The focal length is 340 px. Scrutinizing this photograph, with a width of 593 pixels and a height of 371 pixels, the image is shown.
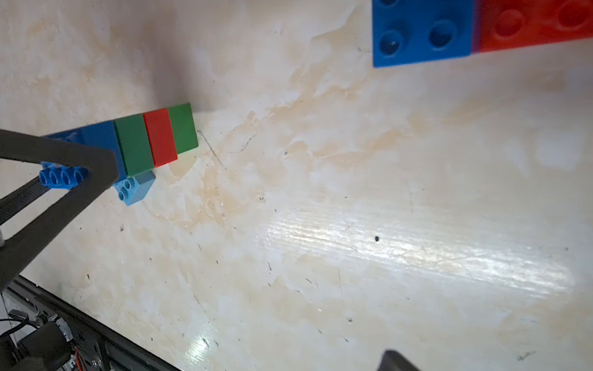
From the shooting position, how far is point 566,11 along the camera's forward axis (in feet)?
0.451

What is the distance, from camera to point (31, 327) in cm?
51.5

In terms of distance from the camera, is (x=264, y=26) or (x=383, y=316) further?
(x=383, y=316)

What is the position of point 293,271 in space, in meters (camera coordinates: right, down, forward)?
(-0.005, 0.055, 0.244)

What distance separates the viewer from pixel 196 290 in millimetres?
298

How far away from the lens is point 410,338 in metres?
0.222

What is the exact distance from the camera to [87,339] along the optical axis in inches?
16.52

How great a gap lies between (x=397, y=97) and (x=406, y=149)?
2.5 centimetres

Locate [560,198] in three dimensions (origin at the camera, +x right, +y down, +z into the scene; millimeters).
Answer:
(105, 5, 174)

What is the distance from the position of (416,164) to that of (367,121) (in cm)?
3.1

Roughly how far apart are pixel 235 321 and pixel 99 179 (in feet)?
0.575

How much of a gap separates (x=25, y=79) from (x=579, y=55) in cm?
46.1

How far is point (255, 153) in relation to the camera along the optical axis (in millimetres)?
231

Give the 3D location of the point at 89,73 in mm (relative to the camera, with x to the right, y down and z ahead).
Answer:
(-193, -99, 283)

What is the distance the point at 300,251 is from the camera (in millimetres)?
237

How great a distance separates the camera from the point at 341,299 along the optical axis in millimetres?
235

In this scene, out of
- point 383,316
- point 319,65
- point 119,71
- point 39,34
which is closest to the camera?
point 319,65

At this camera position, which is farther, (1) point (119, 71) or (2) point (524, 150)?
(1) point (119, 71)

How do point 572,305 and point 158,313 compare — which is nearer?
point 572,305

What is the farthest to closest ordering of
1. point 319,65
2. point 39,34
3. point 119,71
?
point 39,34 → point 119,71 → point 319,65

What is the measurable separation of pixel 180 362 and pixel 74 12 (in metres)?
0.338

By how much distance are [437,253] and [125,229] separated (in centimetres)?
27.4

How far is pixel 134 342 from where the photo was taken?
37.7 cm
